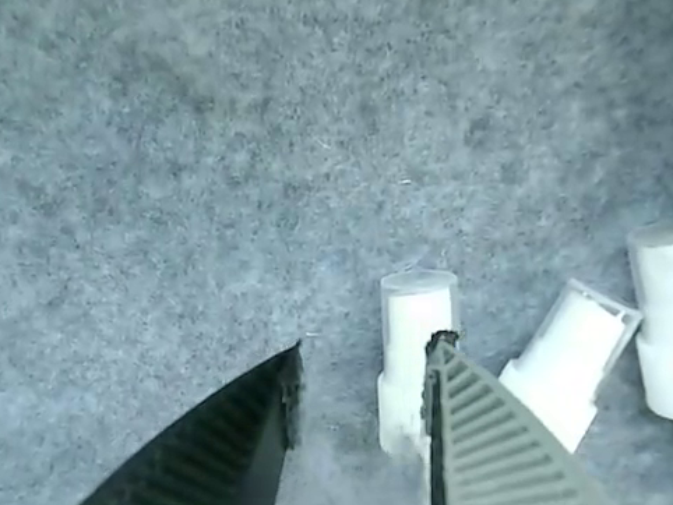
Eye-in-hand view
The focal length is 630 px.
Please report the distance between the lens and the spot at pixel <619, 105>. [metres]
I'd say 0.142 m.
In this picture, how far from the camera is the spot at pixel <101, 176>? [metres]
Around 0.155 m.
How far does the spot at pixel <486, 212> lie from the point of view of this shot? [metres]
It's roughly 0.149 m from the lens.
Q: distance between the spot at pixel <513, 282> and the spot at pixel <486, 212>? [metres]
I'd say 0.018 m.
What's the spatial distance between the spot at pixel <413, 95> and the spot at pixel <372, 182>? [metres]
I'd say 0.022 m.
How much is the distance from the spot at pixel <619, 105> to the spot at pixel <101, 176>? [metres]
Around 0.121 m, point to point.
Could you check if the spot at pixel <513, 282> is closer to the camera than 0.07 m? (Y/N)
N.
